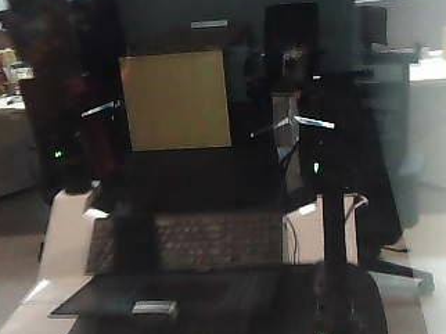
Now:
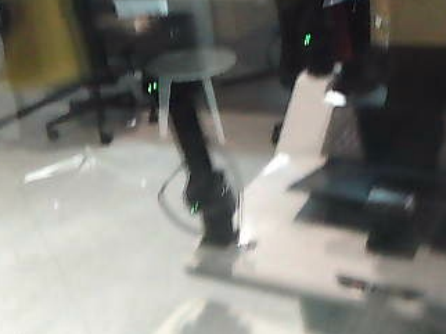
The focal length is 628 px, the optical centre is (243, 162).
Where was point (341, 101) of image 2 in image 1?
[102, 214]
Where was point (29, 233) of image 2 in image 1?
out of view
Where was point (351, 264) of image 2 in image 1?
out of view
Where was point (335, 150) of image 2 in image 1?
[100, 265]
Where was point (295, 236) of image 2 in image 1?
out of view
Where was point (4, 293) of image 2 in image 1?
out of view
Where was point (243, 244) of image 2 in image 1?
out of view
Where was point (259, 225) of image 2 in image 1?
out of view
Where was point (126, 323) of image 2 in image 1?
out of view
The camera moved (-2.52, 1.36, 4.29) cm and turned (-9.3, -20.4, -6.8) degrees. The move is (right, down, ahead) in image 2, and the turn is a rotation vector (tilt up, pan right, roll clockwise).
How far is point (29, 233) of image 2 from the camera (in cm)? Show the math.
In image 1: out of view, so can't triangulate
Depth ~ 280.2 cm
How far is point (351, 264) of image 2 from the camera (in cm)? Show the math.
In image 1: out of view, so can't triangulate
Depth ~ 106.3 cm
